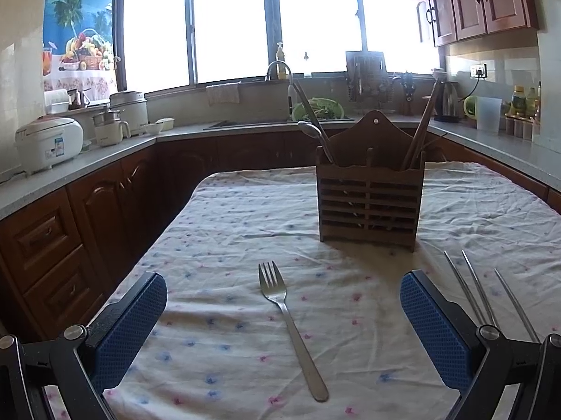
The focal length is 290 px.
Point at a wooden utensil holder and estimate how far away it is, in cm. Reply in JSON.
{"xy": [369, 202], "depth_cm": 36.7}
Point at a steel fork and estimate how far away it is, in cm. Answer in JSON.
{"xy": [289, 324], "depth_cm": 25.8}
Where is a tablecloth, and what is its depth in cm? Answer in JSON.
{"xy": [225, 238], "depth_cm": 43.7}
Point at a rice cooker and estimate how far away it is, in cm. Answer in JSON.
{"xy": [49, 142], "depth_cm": 89.7}
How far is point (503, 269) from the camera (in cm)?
28.1
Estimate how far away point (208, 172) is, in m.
1.499
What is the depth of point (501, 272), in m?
0.277
